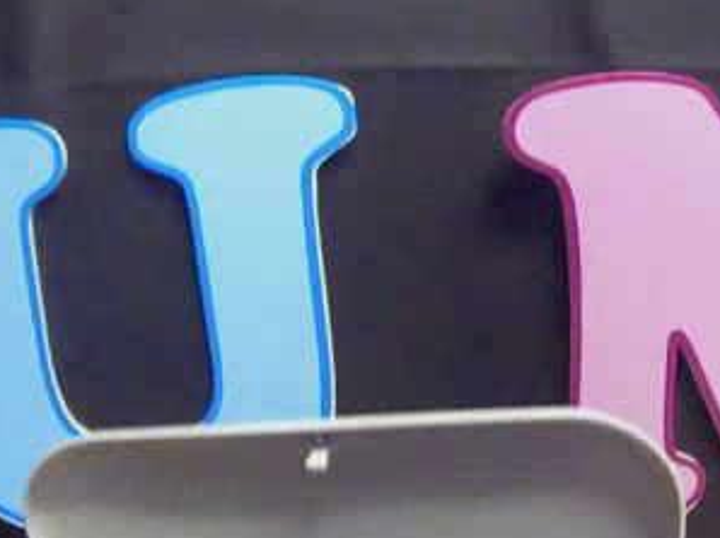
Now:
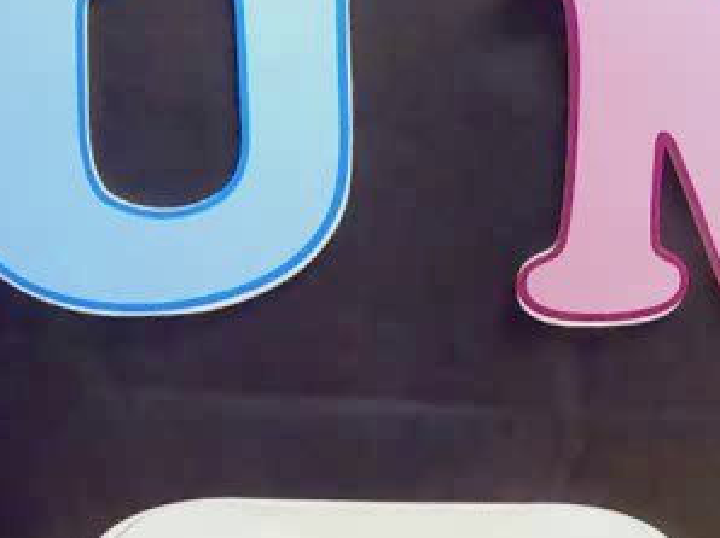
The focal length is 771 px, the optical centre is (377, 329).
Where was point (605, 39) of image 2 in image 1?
[607, 237]
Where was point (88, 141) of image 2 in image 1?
[53, 378]
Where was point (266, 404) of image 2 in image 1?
out of view
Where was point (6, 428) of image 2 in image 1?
out of view
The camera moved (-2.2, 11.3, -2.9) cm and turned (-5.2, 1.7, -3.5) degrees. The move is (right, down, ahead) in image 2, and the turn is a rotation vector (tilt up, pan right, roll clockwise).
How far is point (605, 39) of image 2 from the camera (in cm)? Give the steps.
In image 1: (607, 237)
Lens distortion: too large to triangulate
Depth: about 44.0 cm
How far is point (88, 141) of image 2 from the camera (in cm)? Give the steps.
In image 1: (53, 378)
Lens distortion: too large to triangulate
Depth: about 46.0 cm
